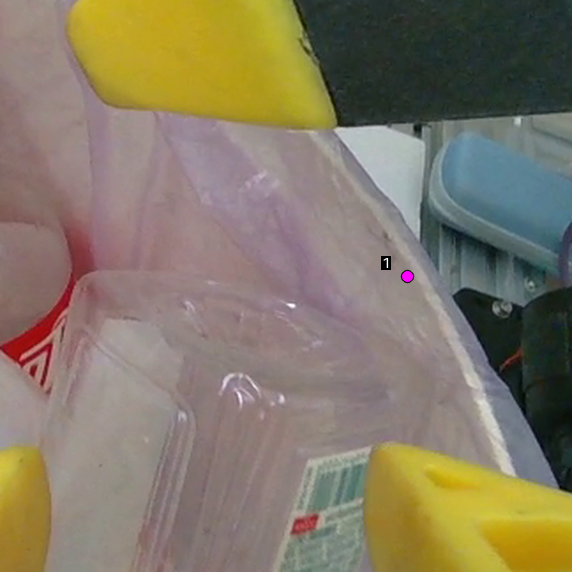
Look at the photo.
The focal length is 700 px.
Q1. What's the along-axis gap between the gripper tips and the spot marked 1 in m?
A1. 0.052 m

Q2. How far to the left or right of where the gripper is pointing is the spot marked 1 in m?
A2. 0.040 m to the right

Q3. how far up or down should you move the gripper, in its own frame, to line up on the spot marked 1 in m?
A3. 0.002 m up

